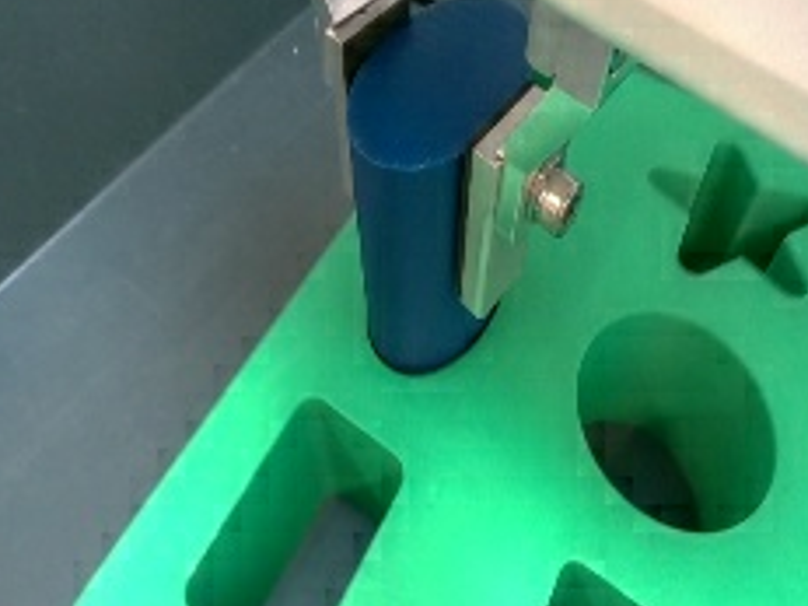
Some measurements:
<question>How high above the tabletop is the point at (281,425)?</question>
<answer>Relative to the tabletop, the height of the point at (281,425) is 4.9 cm.</answer>
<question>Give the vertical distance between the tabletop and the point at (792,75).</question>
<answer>Measured up from the tabletop, the point at (792,75) is at 14.5 cm.</answer>
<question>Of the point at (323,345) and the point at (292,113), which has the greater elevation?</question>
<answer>The one that's higher is the point at (323,345).</answer>
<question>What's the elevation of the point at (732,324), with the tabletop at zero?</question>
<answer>The point at (732,324) is 5.0 cm above the tabletop.</answer>
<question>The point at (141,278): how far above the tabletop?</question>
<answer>Relative to the tabletop, the height of the point at (141,278) is 0.0 cm.</answer>
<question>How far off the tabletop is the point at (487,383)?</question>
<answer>Measured up from the tabletop, the point at (487,383) is at 4.9 cm.</answer>
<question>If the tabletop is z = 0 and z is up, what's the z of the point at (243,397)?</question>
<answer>Measured up from the tabletop, the point at (243,397) is at 4.9 cm.</answer>
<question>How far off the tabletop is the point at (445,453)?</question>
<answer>The point at (445,453) is 4.9 cm above the tabletop.</answer>
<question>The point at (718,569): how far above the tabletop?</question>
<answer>Relative to the tabletop, the height of the point at (718,569) is 5.0 cm.</answer>
